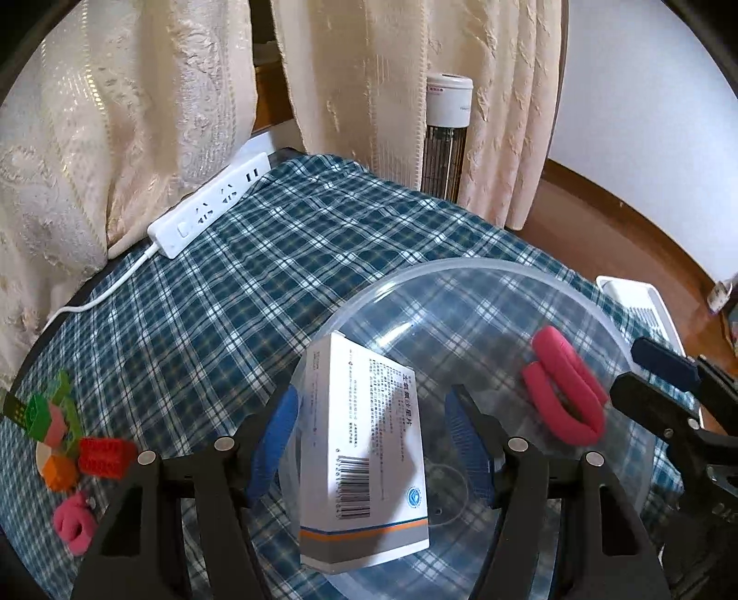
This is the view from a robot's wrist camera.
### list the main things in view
There's a printed box, a clear round container, a bent pink object, a power strip, some small colourful toy-like pieces, curtains and black gripper parts.

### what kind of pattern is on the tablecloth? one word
Plaid

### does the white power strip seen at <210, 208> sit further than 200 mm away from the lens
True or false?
true

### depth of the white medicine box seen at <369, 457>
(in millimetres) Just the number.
103

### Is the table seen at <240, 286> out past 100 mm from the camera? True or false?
true

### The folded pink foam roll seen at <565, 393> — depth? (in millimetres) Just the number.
138

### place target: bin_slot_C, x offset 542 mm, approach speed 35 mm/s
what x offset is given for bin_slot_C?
542 mm

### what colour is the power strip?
The power strip is white.

